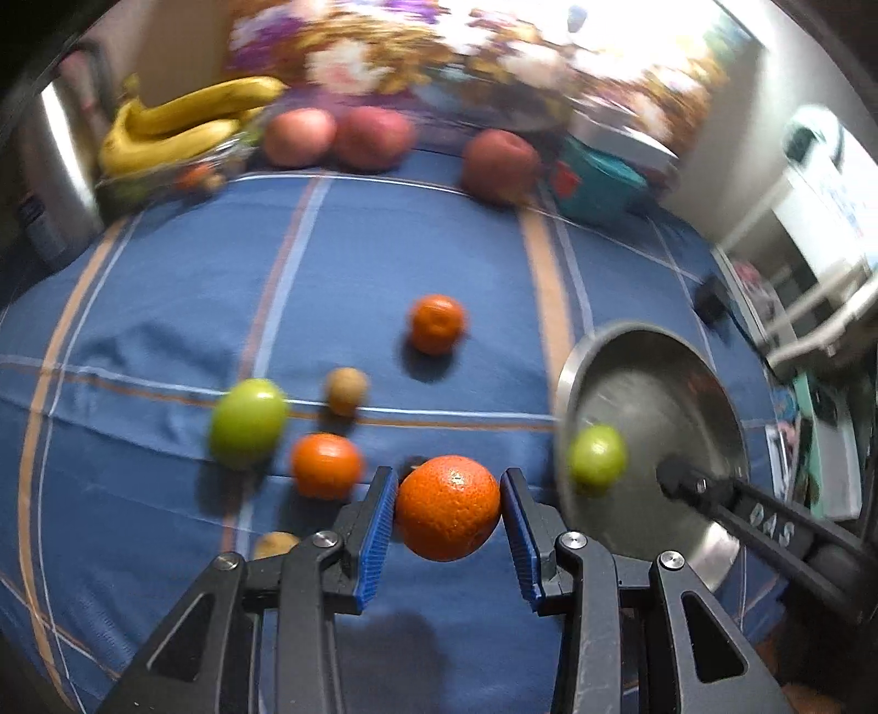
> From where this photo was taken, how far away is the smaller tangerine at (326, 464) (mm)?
148
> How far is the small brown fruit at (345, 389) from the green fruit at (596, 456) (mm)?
147
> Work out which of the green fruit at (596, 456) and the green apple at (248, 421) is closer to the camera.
green apple
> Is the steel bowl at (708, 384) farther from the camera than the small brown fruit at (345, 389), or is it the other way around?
steel bowl
